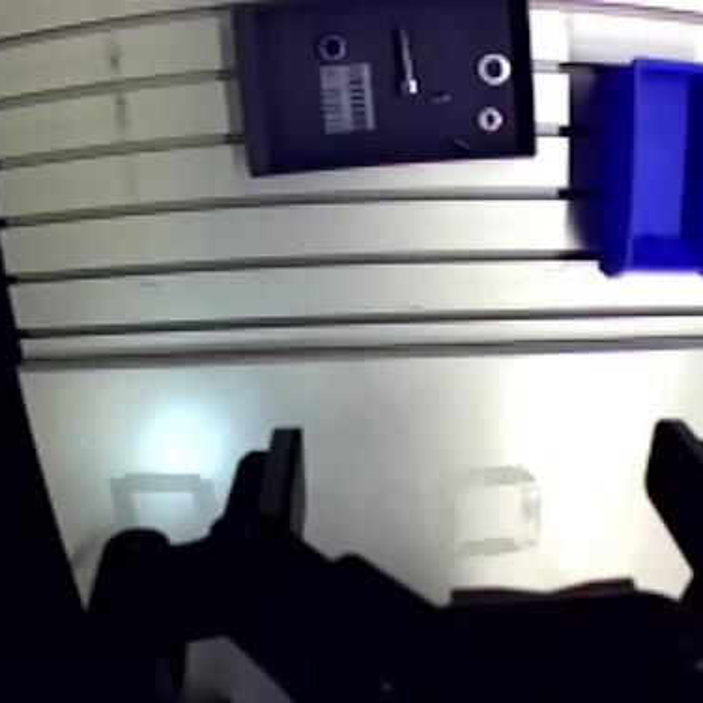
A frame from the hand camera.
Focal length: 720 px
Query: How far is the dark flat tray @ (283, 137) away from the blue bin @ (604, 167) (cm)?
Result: 24.5 centimeters
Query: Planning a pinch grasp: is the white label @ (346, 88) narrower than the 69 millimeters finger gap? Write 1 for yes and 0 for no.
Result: 1
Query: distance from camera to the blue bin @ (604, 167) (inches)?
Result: 20.2 inches
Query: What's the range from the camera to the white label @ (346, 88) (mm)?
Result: 500 millimeters
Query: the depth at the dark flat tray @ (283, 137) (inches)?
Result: 20.2 inches
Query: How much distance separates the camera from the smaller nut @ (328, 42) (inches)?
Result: 18.9 inches
